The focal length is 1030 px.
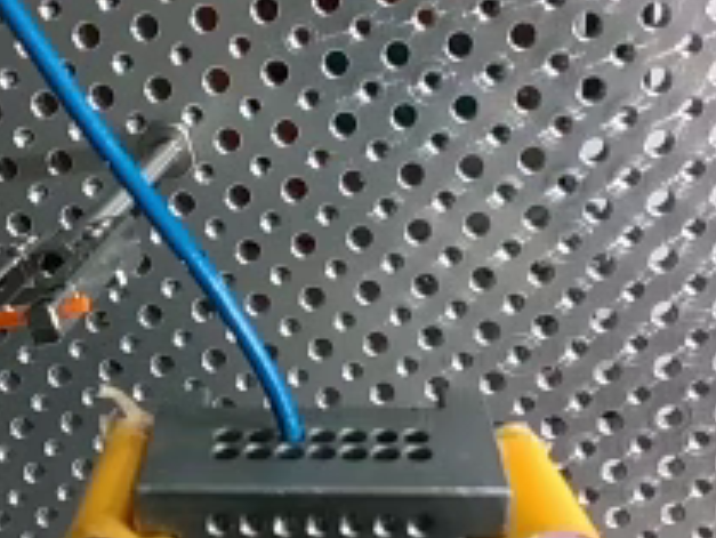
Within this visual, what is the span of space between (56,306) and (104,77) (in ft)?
0.538

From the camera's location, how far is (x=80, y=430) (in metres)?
0.385

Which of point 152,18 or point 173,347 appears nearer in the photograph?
point 152,18

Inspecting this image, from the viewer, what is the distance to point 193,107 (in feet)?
1.124

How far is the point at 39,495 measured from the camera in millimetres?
396

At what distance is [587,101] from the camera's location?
33.2 cm

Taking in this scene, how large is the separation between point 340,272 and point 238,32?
87 mm

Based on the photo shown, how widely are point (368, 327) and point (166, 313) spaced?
0.072 metres

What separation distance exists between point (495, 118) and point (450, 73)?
2.0 cm

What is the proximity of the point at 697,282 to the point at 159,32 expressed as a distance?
0.641 ft

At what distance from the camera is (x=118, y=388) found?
372 mm

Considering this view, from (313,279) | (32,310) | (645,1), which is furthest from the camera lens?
(313,279)

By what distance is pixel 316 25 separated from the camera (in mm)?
328

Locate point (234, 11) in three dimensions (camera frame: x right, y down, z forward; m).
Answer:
(-0.039, -0.081, 0.328)

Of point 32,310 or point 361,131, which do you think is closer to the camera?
point 32,310

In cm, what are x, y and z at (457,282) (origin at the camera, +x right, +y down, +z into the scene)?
(3.4, 0.5, 35.1)

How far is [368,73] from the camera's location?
33.2cm

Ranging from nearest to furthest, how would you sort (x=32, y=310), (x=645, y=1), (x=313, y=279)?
(x=32, y=310)
(x=645, y=1)
(x=313, y=279)

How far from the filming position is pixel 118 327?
366mm

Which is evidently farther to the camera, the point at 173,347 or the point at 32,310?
the point at 173,347

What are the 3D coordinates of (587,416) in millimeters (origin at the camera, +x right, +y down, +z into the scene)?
(80, 52, 364)

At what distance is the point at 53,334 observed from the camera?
7.43 inches

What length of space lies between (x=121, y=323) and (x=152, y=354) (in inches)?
0.62
